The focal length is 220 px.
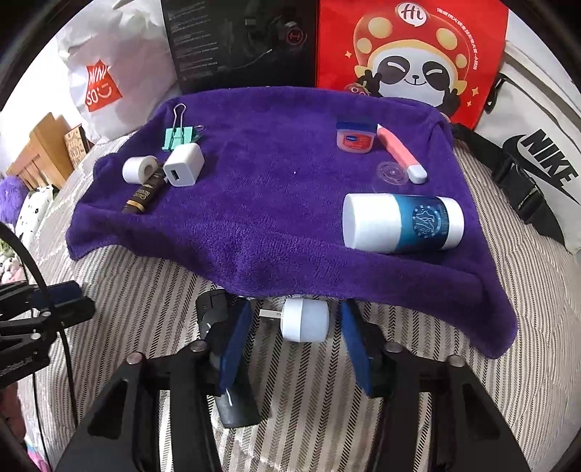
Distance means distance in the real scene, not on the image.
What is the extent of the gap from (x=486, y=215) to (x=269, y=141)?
0.752 ft

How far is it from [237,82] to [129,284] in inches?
11.16

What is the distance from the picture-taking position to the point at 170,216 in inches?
6.19

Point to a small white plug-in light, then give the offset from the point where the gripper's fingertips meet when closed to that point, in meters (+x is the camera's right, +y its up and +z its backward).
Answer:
[305, 323], offset (0.004, 0.001, 0.029)

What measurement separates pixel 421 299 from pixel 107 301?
219 millimetres

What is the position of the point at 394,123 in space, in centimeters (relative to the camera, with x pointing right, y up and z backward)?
(10.8, 13.4, -19.9)

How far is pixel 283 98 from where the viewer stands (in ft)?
0.70

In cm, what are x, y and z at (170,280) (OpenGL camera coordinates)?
(-8.6, -2.3, -13.6)

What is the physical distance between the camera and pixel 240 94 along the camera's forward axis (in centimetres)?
21.8

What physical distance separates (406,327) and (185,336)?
0.13 m

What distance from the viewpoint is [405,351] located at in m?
0.07

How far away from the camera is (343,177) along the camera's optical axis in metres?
0.17

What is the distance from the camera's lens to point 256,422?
88 mm

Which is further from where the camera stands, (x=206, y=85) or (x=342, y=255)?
(x=206, y=85)

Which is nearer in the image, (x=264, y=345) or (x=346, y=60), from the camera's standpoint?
(x=264, y=345)

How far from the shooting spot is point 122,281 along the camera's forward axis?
13.6 centimetres

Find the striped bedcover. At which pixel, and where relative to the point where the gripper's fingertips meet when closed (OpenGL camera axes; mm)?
(145, 301), offset (-107, -2, 0)

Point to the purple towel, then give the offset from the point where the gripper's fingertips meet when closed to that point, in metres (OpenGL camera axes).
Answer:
(261, 203), offset (-0.026, 0.068, -0.030)

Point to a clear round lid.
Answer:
(391,173)

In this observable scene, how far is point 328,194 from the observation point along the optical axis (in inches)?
6.38

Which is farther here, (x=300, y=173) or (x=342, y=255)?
(x=300, y=173)
